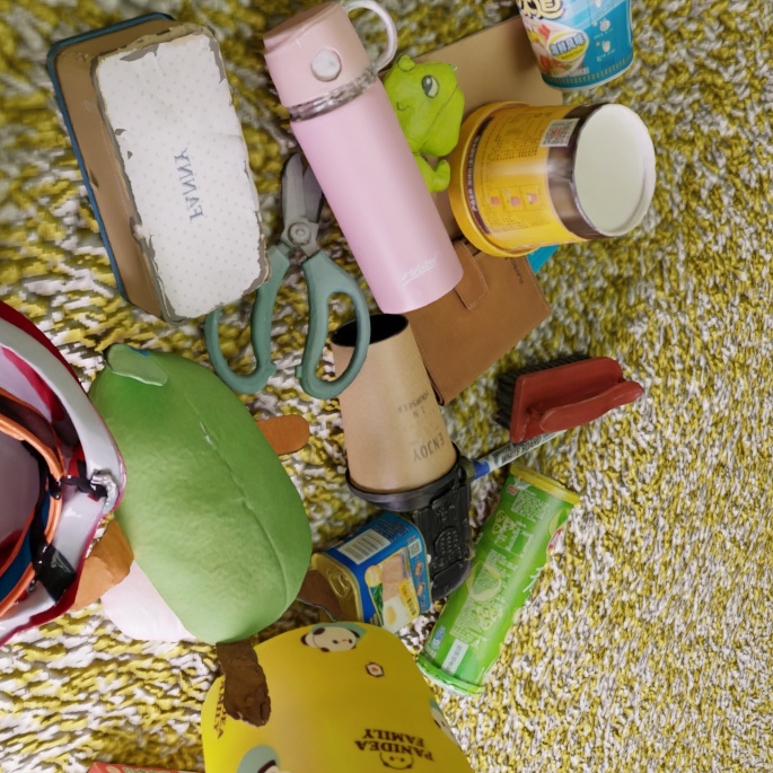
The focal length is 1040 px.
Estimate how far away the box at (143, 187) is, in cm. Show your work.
Opposite edges: (115, 23), (205, 315)
True size across the view ≈ 18.1 cm
Size in pixels = √((205 - 115)² + (315 - 23)²) = 306 px
Distance = focal length · true size / size in pixels = 1040 · 18.1 / 306 = 61.5 cm
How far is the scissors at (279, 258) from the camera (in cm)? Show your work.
Opposite edges: (302, 155), (302, 389)
True size across the view ≈ 16.2 cm
Size in pixels = 389 - 155 = 234 px
Distance = focal length · true size / size in pixels = 1040 · 16.2 / 234 = 72.0 cm
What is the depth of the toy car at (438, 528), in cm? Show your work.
Opposite edges: (458, 458), (461, 584)
True size across the view ≈ 11.0 cm
Size in pixels = √((461 - 458)² + (584 - 458)²) = 126 px
Distance = focal length · true size / size in pixels = 1040 · 11.0 / 126 = 90.8 cm
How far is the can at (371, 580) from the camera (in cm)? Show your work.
Opposite edges: (338, 603), (426, 550)
True size across the view ≈ 8.6 cm
Size in pixels = √((426 - 338)² + (603 - 550)²) = 103 px
Distance = focal length · true size / size in pixels = 1040 · 8.6 / 103 = 86.8 cm
